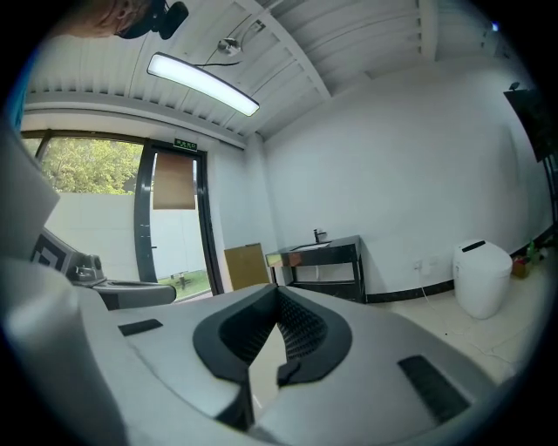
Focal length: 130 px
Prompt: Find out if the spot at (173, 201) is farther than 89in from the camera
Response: no

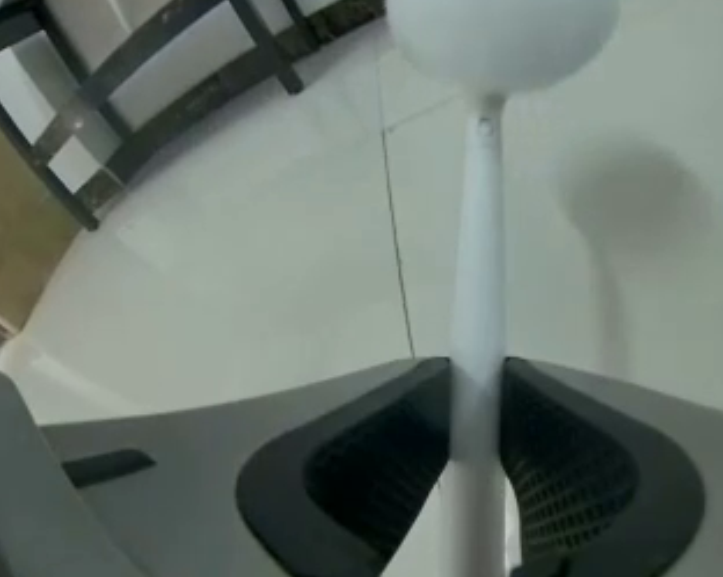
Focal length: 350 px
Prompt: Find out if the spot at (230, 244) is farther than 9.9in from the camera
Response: yes

